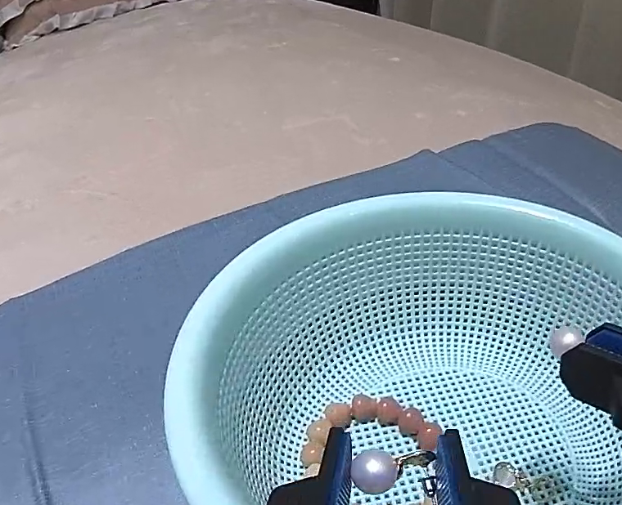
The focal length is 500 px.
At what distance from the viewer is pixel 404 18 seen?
153.6cm

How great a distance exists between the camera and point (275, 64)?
0.635 meters

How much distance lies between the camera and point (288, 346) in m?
0.217

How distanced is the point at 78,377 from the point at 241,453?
12.6 centimetres

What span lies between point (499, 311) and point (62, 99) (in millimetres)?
611

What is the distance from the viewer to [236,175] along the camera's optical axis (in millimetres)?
394

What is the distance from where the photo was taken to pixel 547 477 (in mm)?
185

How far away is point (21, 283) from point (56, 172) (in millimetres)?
163

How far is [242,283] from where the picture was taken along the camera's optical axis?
199 mm

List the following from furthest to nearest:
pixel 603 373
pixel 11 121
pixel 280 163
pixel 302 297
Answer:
1. pixel 11 121
2. pixel 280 163
3. pixel 302 297
4. pixel 603 373

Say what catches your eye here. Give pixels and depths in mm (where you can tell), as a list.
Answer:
- colander basket (196, 352): 167 mm
- pearl earring (373, 471)
- blue cloth (65, 360): 250 mm
- peach bead bracelet (384, 409)
- small clear-stone earring (511, 475)

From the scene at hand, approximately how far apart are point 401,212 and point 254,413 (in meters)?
0.114

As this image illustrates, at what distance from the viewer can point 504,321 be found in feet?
0.782

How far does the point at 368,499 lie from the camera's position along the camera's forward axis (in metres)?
0.187

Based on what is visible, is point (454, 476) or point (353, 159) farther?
point (353, 159)

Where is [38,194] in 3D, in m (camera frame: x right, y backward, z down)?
(-0.238, -0.393, -0.056)

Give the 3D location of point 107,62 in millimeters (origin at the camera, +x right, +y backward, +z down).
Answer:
(-331, -724, -309)

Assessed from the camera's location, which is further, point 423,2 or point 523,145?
point 423,2
